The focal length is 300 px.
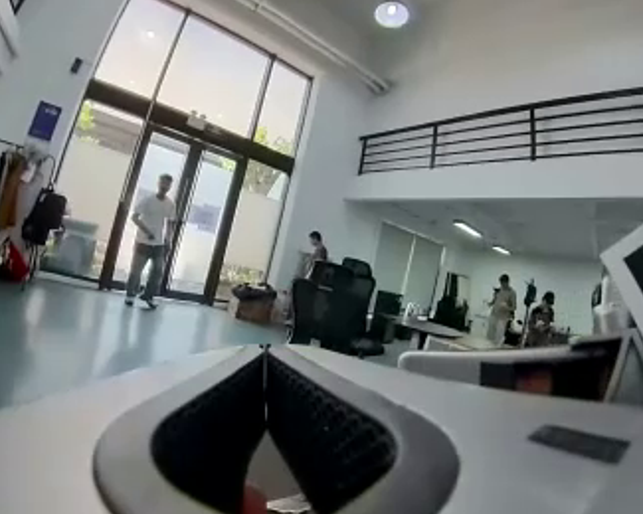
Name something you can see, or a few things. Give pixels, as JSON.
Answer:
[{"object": "clip", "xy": [283, 513]}]

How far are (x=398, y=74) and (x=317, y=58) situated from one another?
5.420 feet

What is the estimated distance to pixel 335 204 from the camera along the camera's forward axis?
18.271 feet

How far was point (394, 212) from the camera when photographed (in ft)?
20.832

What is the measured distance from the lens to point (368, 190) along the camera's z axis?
5.325 m

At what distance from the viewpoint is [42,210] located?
228.6 centimetres

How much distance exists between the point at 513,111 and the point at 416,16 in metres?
2.993

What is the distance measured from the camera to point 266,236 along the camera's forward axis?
196.12 inches

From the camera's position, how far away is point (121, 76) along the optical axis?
9.650ft

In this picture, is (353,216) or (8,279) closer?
(8,279)

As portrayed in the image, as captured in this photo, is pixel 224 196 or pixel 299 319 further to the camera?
pixel 224 196

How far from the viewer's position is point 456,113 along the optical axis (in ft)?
14.043

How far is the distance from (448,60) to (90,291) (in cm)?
655.2

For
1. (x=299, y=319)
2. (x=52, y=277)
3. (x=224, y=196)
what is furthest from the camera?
(x=224, y=196)

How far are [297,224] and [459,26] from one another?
4.534m

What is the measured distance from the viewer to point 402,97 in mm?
5065

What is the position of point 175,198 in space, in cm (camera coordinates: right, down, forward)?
(-207.9, -79.7, 385.8)

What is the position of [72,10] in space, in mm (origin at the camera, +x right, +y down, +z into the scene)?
(-3018, -2996, 2087)
